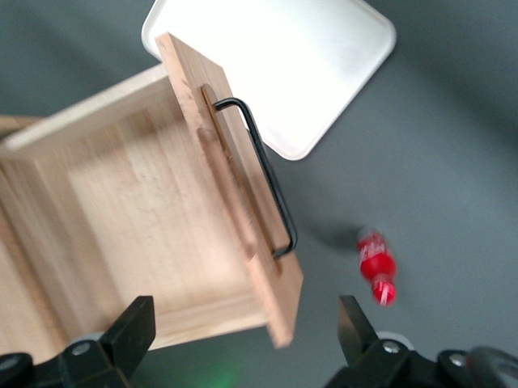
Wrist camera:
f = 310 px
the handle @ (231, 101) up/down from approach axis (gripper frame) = Up by 4.9 in.
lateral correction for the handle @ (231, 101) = Left.
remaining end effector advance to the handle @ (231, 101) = 6.6 in.
